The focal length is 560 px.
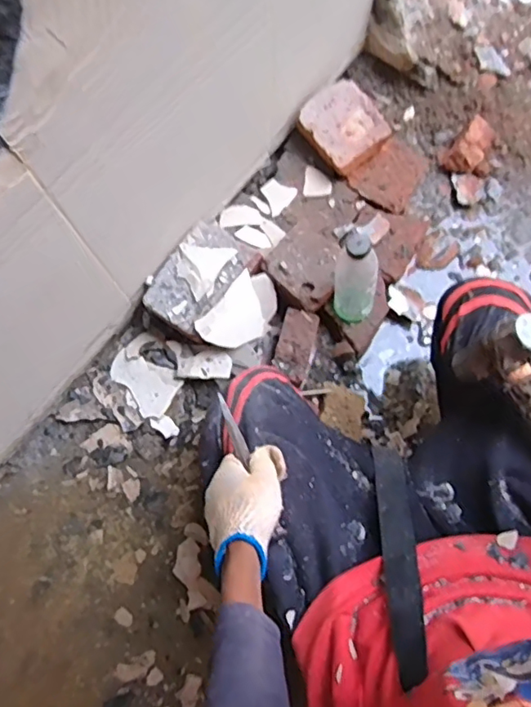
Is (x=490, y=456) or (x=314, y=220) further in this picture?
(x=314, y=220)

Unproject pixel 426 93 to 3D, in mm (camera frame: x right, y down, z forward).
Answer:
(268, -434, 930)

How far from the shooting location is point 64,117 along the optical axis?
0.48 metres

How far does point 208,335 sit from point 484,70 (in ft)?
2.08

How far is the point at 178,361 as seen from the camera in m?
0.83

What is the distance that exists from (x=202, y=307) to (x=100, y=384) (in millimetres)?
203

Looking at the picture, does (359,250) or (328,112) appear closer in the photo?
(359,250)

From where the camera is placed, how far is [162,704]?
734 millimetres

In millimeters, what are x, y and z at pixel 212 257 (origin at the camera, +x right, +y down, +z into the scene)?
(-75, -138, 799)

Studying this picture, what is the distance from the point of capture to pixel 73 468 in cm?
82.4

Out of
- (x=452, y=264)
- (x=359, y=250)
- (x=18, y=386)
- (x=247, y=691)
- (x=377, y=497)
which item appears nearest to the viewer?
(x=247, y=691)

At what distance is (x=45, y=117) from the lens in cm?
47.0

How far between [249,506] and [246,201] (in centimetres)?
53.2

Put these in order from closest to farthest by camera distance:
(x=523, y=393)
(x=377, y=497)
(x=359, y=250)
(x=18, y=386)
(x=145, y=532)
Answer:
(x=523, y=393) < (x=377, y=497) < (x=359, y=250) < (x=18, y=386) < (x=145, y=532)

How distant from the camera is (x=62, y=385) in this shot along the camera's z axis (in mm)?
784

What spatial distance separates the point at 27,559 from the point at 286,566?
0.43 metres

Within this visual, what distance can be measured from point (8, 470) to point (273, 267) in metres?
0.49

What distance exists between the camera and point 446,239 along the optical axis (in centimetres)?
89.8

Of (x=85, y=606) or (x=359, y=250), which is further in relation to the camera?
(x=85, y=606)

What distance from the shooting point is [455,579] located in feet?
1.68

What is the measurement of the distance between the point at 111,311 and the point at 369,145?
45.2 cm

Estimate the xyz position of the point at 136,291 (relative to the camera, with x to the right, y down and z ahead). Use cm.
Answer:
(-18.4, -8.9, 79.7)

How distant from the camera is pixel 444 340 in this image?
652 millimetres
